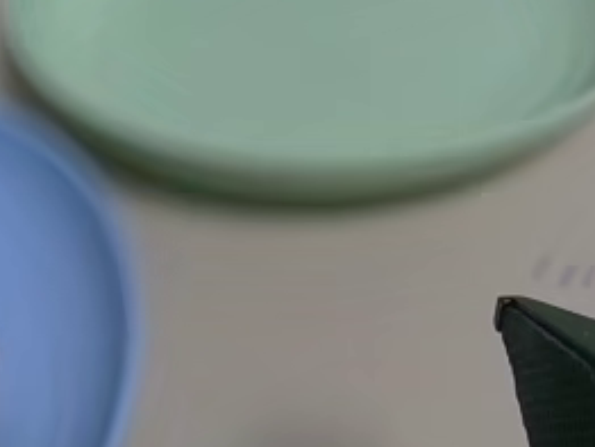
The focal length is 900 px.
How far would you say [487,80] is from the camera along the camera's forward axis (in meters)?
0.245

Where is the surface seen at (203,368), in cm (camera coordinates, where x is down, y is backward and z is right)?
(3.0, -18.5, -2.0)

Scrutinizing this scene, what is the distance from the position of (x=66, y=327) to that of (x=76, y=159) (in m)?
0.055

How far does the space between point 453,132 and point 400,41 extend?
3.7 centimetres

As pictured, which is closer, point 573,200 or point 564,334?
point 564,334

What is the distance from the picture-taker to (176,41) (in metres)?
0.260

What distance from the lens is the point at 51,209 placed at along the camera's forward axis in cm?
21.6

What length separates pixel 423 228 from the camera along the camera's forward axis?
21.3 centimetres

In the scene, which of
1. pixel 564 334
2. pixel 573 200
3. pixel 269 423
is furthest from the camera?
pixel 573 200

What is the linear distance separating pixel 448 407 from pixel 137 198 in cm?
9.1

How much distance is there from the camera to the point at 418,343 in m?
0.190

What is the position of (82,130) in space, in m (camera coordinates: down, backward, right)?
(-0.024, -0.229, -0.056)

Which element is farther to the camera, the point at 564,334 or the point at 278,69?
the point at 278,69

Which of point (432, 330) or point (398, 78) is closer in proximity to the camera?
point (432, 330)

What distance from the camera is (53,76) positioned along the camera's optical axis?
0.751ft

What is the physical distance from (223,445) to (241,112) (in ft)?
0.326

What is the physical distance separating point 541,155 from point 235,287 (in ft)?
0.280

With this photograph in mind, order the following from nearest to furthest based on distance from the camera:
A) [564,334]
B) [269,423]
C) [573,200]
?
[564,334] < [269,423] < [573,200]

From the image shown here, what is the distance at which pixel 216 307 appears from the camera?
19.6cm

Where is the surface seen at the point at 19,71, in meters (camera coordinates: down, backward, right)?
(-0.044, -0.255, -0.081)

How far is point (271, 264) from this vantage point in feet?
0.672

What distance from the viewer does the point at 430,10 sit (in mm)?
264

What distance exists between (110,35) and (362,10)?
73mm
